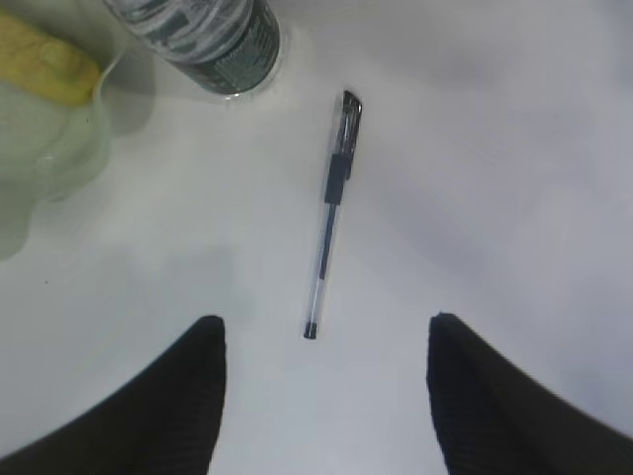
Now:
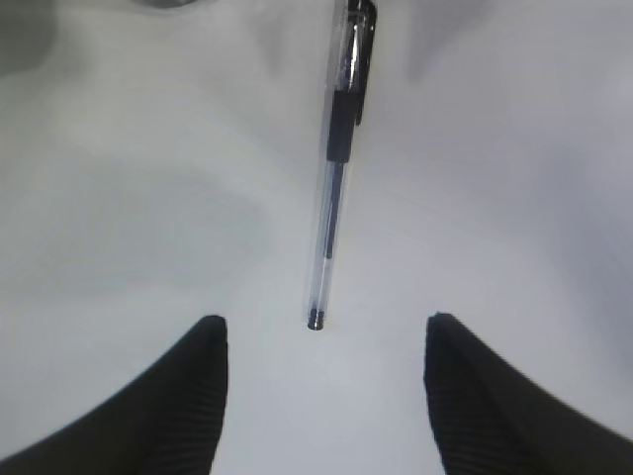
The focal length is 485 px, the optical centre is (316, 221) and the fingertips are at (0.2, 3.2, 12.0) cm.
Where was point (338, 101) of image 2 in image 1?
[334, 161]
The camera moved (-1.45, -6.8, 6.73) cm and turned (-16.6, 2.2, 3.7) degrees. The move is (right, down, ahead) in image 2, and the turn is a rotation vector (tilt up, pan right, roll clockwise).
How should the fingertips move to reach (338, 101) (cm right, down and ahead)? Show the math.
Same point in image 1: (334, 161)
Lens distortion: small
Without the rotation = (334, 161) rotated by (16.6, -2.2, -3.7) degrees = (307, 8)
Shift in y = 8 − 101 = -93 px
Pixels from centre = 8 − 221 = -213 px
Depth = (focal length × move down − pixels from centre × move ahead) ÷ shift = (485 × (-6.8) − (-213) × 6.73) ÷ (-93) = (-3298 − (-1433.49)) ÷ (-93) = -1864.51 ÷ (-93) = 20.0 cm
Right of the camera = (x − centre x) × depth ÷ focal length = (338 − 316) × 20.0 ÷ 485 = 0.9 cm
Down from the camera = (y − centre y) × depth ÷ focal length = (101 − 221) × 20.0 ÷ 485 = -4.9 cm
Offset = (right, down, depth) − fingertips = (0.9, -4.9, 20.0) − (0.2, 3.2, 12.0) = (0.7, -8.1, 8.0) cm
If I closed now, would that point be between the fingertips? no
